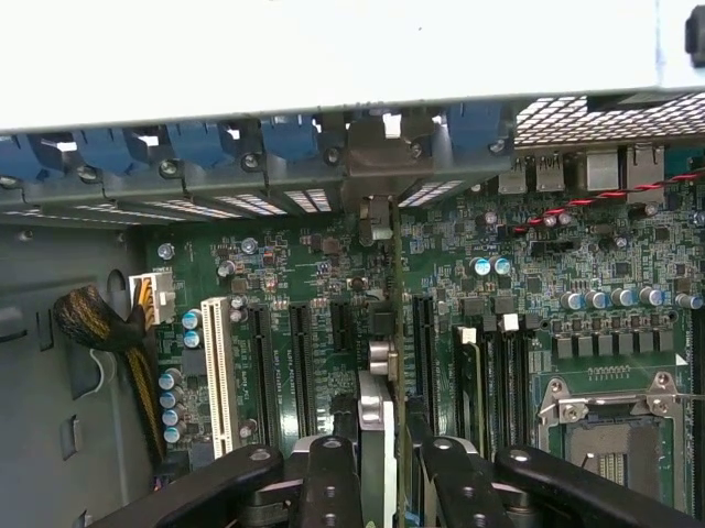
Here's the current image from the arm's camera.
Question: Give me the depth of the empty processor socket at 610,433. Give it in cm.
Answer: Roughly 22.2 cm from the viewpoint.

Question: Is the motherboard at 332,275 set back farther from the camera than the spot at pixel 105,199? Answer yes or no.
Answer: yes

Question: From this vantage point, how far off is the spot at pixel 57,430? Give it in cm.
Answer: Looks like 15.5 cm.

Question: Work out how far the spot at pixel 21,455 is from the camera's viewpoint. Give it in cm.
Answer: I'd estimate 13.8 cm.

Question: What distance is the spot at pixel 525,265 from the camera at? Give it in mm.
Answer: That's 217 mm.

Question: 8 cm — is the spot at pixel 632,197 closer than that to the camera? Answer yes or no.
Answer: no

